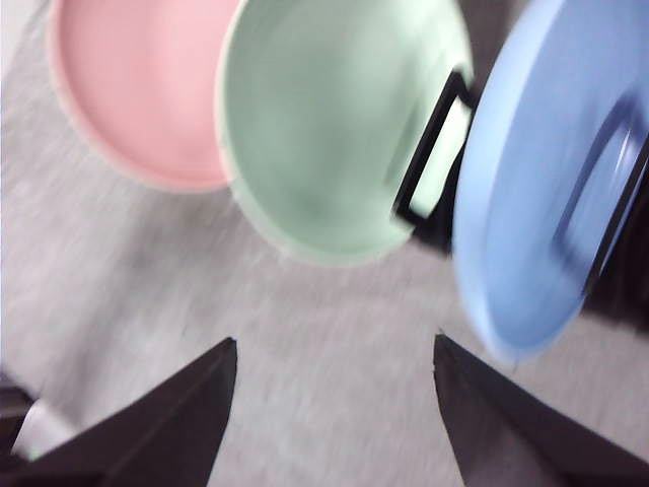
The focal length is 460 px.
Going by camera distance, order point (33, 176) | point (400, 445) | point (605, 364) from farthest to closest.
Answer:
point (33, 176) → point (400, 445) → point (605, 364)

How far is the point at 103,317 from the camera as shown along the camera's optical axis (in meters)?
0.50

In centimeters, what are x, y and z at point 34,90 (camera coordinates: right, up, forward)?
(-41.9, 21.3, 64.5)

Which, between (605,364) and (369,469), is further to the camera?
(369,469)

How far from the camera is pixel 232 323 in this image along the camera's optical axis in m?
0.43

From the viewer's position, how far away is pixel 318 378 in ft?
1.24

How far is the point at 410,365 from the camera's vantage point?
0.35 metres

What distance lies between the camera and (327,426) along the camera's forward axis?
36.6 cm

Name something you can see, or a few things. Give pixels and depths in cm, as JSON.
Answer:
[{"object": "pink plate", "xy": [143, 90], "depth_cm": 37.8}]

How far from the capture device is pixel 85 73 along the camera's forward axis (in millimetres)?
363

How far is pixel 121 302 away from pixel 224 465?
0.680 feet

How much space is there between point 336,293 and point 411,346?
0.253 ft

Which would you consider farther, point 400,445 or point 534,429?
point 400,445

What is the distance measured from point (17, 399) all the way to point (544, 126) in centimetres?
60.9

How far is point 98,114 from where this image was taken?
361mm

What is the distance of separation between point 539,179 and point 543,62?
65 millimetres

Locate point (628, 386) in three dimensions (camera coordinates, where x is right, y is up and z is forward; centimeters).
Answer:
(18.7, -9.1, 29.0)

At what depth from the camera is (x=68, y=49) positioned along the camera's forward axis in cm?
36.0
